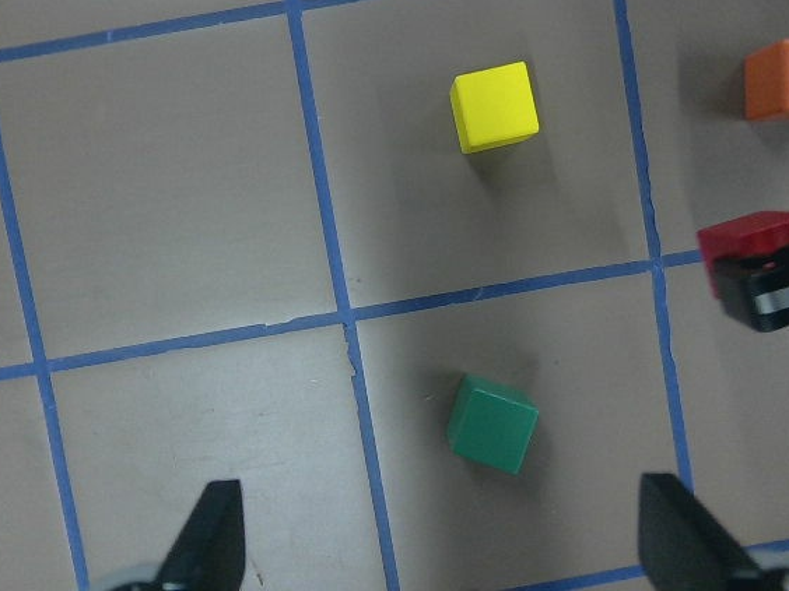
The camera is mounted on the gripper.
Laterally, the orange cube located at (x=788, y=73) lies away from the gripper tips by twenty-six centimetres to the right.
In gripper coordinates, the vertical delta from the gripper's pointing axis to the orange cube located at (x=788, y=73) is fifteen centimetres up.
The axial distance from the jaws to the orange cube located at (x=788, y=73) is thirty centimetres.
